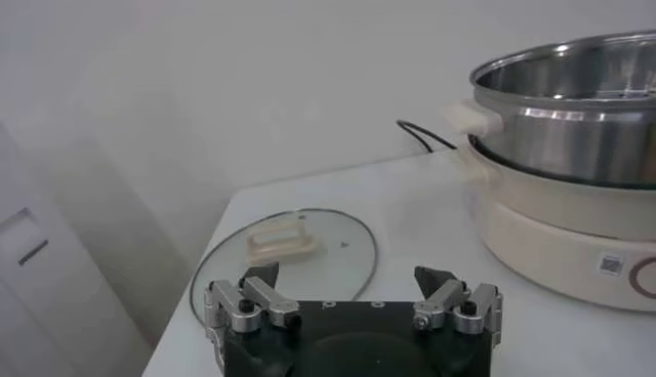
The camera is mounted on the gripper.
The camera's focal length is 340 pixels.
(1) Distance from camera: which is greater, pixel (397,101) or pixel (574,232)?
Solution: pixel (397,101)
(2) From the camera, how far is pixel (82,77)?
Solution: 67.4 cm
(3) which is nearer, pixel (321,287) or pixel (236,259)
Solution: pixel (321,287)
(4) Can you tell how far pixel (341,250) is from the camera?
Solution: 51.6 cm
